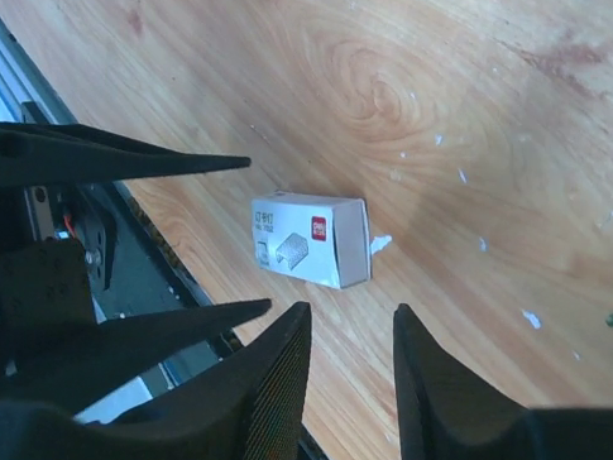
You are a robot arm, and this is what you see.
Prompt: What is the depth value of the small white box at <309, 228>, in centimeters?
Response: 20 centimeters

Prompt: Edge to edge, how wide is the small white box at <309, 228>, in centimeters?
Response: 3 centimeters

